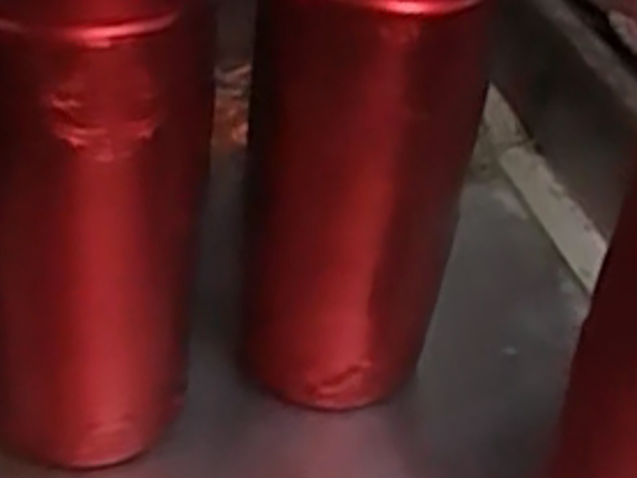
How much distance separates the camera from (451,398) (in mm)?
555

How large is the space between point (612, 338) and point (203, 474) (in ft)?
0.58

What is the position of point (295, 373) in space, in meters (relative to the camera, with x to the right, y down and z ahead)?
(-0.009, 0.054, 0.524)

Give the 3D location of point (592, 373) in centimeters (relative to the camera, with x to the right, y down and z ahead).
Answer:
(8.6, 4.2, 40.6)

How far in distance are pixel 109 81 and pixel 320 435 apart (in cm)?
18.0

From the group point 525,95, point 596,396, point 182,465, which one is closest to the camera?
point 596,396

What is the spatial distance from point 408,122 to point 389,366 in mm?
120

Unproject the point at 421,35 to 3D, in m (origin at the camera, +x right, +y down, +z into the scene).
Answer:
(0.033, -0.065, 0.425)

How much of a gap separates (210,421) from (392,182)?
126 millimetres

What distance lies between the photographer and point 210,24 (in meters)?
0.44

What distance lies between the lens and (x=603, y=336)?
39.7cm

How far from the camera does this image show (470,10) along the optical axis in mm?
436

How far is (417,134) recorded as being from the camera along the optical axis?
456 millimetres

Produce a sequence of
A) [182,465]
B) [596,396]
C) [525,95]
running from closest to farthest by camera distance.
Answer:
1. [596,396]
2. [182,465]
3. [525,95]

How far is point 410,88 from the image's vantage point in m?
0.44

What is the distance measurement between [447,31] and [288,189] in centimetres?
12.0

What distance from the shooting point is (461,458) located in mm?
517

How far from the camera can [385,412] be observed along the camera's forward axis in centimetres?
54.0

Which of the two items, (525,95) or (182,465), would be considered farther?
(525,95)

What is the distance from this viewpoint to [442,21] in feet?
1.39

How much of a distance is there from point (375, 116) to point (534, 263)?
227mm
